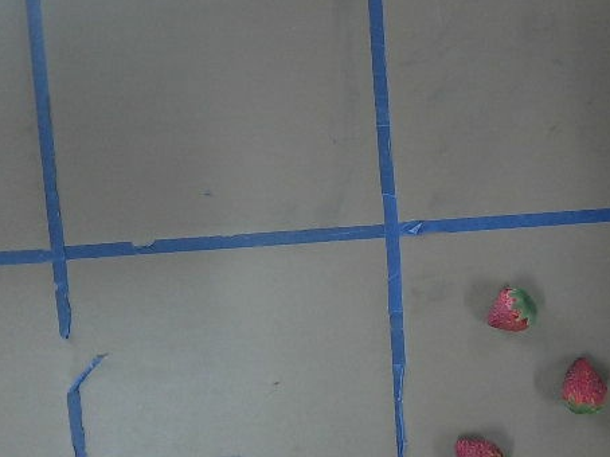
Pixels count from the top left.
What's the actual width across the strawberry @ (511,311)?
0.032 metres.

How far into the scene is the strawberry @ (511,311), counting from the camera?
0.439 metres.

